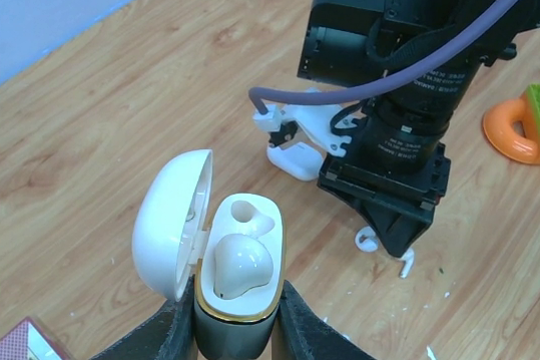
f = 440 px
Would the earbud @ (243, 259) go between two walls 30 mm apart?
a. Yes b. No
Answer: a
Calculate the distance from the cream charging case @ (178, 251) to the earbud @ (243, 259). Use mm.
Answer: 16 mm.
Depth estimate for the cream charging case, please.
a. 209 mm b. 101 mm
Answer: b
